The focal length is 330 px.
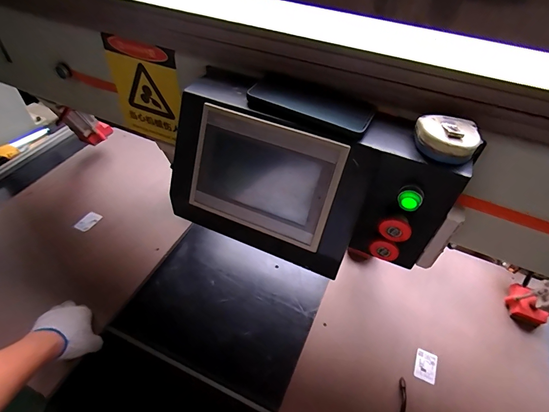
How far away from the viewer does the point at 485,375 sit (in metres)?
0.662

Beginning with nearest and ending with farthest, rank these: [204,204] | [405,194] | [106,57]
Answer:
1. [405,194]
2. [204,204]
3. [106,57]

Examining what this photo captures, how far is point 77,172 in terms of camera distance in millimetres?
931

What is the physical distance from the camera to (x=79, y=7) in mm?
518

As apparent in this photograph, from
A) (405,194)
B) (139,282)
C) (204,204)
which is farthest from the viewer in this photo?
(139,282)

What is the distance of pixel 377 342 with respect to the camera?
674 mm

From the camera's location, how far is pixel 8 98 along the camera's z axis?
35.55 inches

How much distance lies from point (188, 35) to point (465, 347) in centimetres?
78.2

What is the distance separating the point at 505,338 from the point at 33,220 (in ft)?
3.680

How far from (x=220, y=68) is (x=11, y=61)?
46.4 centimetres

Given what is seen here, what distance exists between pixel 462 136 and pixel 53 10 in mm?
641

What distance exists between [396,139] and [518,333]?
1.983 ft

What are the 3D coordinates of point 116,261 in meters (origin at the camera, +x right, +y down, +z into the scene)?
(-0.369, 0.130, 0.778)

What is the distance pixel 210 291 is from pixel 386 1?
125.9 centimetres

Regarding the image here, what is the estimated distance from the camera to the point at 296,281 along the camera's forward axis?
0.785 m

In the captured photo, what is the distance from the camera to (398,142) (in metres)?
0.405

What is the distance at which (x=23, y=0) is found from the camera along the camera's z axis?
0.545 metres

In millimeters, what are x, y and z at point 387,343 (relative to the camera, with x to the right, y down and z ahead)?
(230, 278, 674)

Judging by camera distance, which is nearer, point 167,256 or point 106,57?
point 106,57

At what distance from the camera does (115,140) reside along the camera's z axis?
3.299ft

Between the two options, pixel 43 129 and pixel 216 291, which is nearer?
pixel 216 291

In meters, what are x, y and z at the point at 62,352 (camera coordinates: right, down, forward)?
(-0.345, 0.239, 0.540)

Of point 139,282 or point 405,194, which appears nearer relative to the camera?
point 405,194
